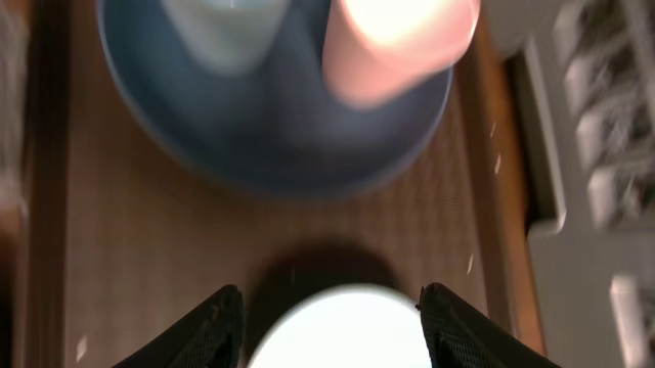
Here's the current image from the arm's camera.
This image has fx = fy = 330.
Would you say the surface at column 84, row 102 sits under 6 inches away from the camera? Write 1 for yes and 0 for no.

0

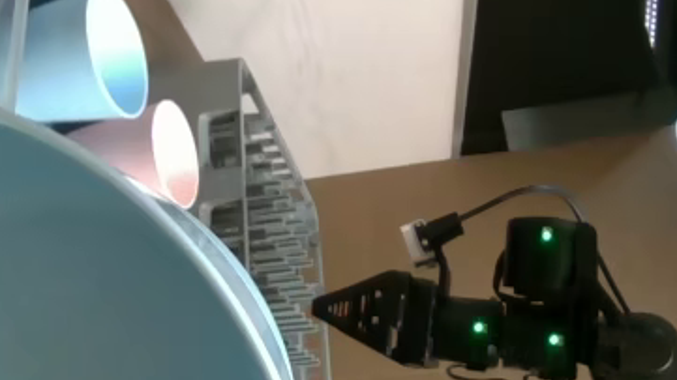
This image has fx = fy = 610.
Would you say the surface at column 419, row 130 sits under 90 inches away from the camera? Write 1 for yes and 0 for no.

1

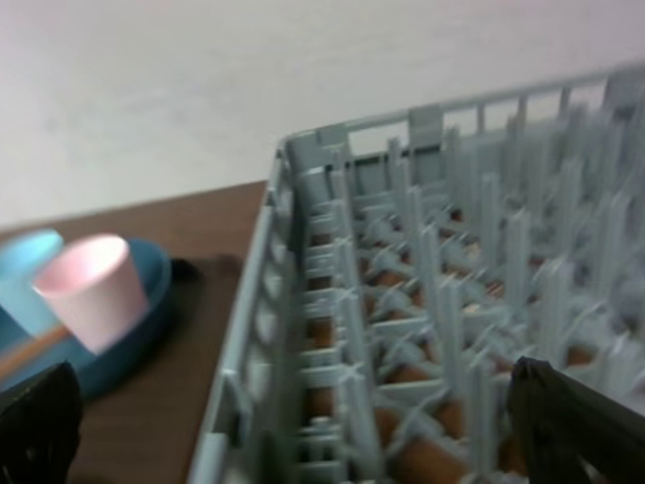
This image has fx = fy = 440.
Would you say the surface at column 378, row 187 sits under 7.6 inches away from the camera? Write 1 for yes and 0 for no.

0

